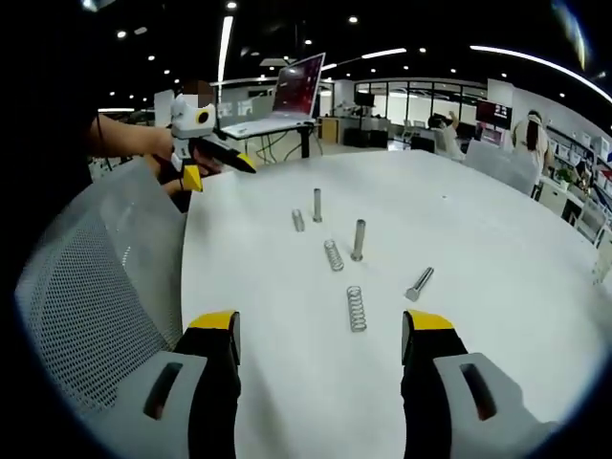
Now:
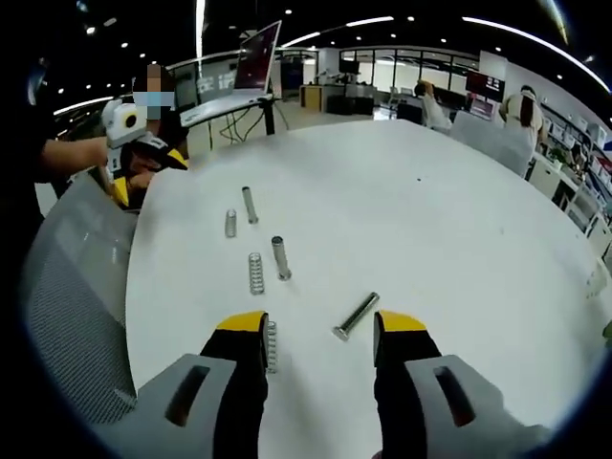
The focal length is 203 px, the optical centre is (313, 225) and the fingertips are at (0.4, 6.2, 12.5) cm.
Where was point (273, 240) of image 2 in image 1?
[357, 222]
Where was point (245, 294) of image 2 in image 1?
[325, 271]
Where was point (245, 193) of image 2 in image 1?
[315, 194]
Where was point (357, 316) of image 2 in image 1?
[422, 282]
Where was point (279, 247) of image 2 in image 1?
[361, 228]
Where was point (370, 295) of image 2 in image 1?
[428, 269]
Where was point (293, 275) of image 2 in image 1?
[364, 257]
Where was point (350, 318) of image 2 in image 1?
[418, 283]
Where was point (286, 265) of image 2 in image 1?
[361, 248]
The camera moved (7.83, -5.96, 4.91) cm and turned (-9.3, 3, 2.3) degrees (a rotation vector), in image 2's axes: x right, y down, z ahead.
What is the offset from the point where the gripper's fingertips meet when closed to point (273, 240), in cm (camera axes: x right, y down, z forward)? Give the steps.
In image 1: (357, 222)
Lens distortion: small
With the camera's turn undone = (357, 222) rotated by (9.3, -3, -2.3) degrees = (346, 187)
Shift in x = 346 - 273 = 73 px
Pixels from centre = 346 - 313 = 33 px
Depth = (focal length * move right - pixels from centre * move ahead) / shift = (203 * 7.83 - 33 * 4.91) / 73 = (1589.49 - 162.03) / 73 = 1427.46 / 73 = 19.6 cm
Right of the camera = (x - centre x) * depth / focal length = (273 - 313) * 19.6 / 203 = -3.9 cm
Down from the camera = (y - centre y) * depth / focal length = (240 - 225) * 19.6 / 203 = 1.4 cm
From the fingertips = (right, down, depth) - fingertips = (-3.9, 1.4, 19.6) - (0.4, 6.2, 12.5) = (-4.3, -4.8, 7.1) cm
Between the fingers? no
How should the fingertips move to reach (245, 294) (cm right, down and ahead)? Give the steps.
In image 1: (325, 271)
Lens distortion: too large to triangulate
Depth by eye ≈ 20.6 cm
Right of the camera ≈ -7.5 cm
Down from the camera ≈ 7.5 cm
From the fingertips = (right, down, depth) - fingertips = (-7.5, 7.5, 20.6) - (0.4, 6.2, 12.5) = (-7.9, 1.3, 8.1) cm
Between the fingers? no
